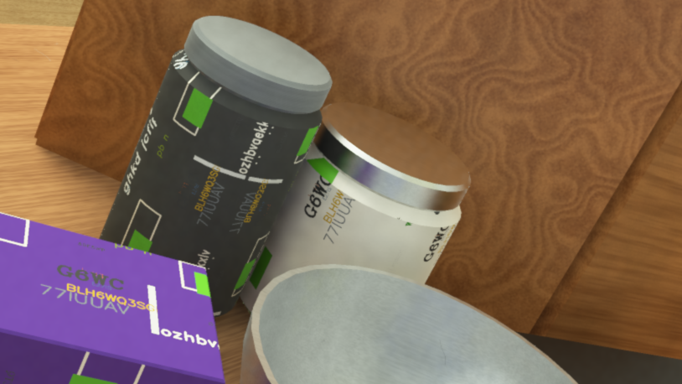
> I'd like to know which is nearer the camera: the jar at (220, 152) or the spot at pixel (139, 353).
the spot at pixel (139, 353)
> How far is the spot at pixel (582, 172) from me, looking through this camera? Answer in inches. Round it. Write numbers in words.
twenty-three inches
> please estimate depth for the spot at pixel (389, 187)
Answer in inches. Round it. Write numbers in words.
nineteen inches
> Of the spot at pixel (131, 111) and the spot at pixel (302, 330), which has the smaller depth?
the spot at pixel (302, 330)
> closer one? the spot at pixel (272, 332) / the spot at pixel (476, 195)
the spot at pixel (272, 332)
> Could you work out the distance between the spot at pixel (272, 332) and the jar at (220, 152)? Answer in inches. Round it. Write numbers in words.
three inches
> If you stretched a string from the spot at pixel (476, 195) straight to the spot at pixel (131, 111), how long would it be? Answer in inches. Round it. Write numbers in words.
eight inches
